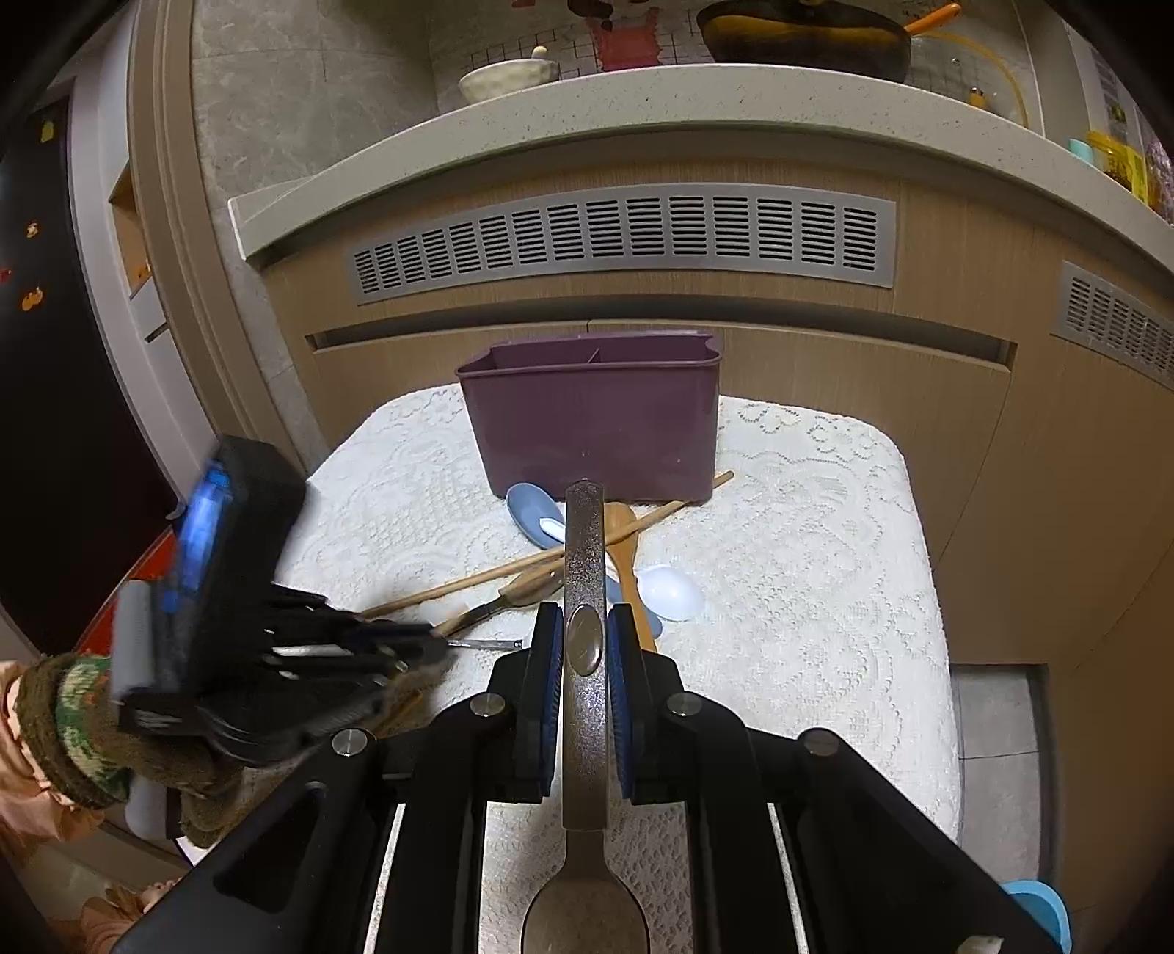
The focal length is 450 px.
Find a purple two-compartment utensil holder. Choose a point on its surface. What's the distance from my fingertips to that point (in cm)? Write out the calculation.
Where the fingertips would meet: at (588, 622), depth ≈ 12.9 cm
Purple two-compartment utensil holder: at (595, 419), depth ≈ 29.3 cm
Forward = object depth - fingertip depth = 29.3 - 12.9 = 16.4 cm
Right of the fingertips ≈ 0.6 cm
Down from the fingertips ≈ -8.8 cm
Total distance = √(forward² + right² + down²) = √(16.4² + 0.6² + (-8.8)²) = 18.6 cm
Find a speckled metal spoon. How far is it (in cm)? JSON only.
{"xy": [585, 558], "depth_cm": 13.2}
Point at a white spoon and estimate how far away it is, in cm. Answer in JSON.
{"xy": [672, 591], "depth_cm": 27.1}
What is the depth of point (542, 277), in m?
0.401
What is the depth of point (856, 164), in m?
0.238
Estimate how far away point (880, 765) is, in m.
0.161
